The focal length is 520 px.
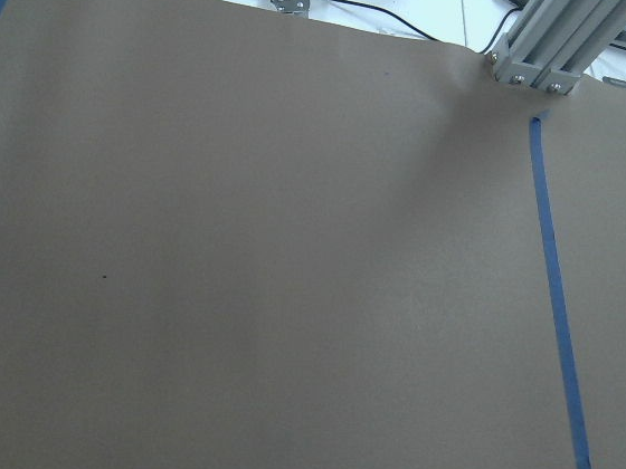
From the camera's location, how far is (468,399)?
0.301 m

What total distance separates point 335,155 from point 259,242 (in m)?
0.086

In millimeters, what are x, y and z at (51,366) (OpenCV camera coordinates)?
(-133, 68, 266)

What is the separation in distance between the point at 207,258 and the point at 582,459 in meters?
0.248

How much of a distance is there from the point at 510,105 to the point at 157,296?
0.304 metres

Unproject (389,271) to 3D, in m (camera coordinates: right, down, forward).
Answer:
(0.048, 0.024, 0.328)

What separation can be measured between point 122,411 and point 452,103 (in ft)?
1.019

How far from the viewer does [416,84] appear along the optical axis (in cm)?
40.2

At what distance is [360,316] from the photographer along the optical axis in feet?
1.019

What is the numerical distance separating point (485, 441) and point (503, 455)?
0.040ft

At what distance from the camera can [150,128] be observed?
1.109ft

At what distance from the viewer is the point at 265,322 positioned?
298mm

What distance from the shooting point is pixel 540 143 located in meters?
0.400

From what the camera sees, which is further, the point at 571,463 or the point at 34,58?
the point at 34,58

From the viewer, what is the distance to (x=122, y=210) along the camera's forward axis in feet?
1.018

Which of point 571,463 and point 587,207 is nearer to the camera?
point 571,463

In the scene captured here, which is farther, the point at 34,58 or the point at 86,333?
the point at 34,58

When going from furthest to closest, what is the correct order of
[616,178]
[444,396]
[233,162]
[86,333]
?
[616,178], [233,162], [444,396], [86,333]

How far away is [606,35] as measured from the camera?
0.368 meters

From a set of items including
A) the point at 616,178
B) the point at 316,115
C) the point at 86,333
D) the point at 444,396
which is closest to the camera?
the point at 86,333

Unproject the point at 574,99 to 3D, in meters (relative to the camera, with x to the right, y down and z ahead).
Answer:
(0.217, -0.112, 0.429)

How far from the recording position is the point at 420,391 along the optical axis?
29.7 cm

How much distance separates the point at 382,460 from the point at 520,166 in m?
0.235
